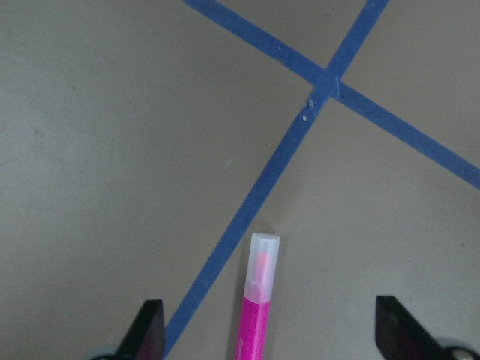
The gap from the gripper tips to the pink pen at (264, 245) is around 35 millimeters.
